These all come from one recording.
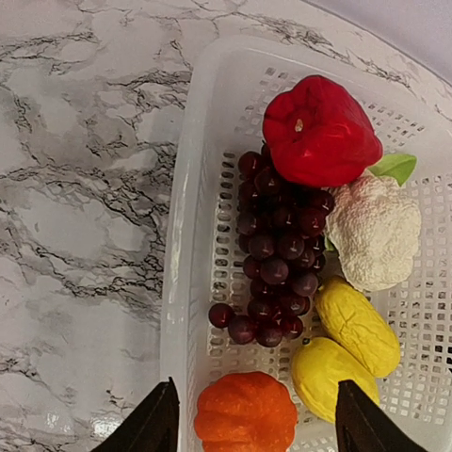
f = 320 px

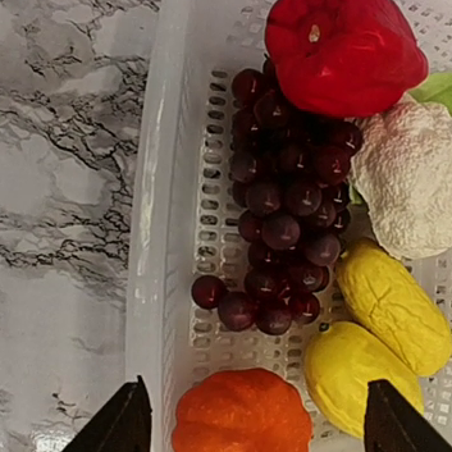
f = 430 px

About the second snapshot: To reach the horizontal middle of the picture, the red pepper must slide left.
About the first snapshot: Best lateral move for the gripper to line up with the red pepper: right.
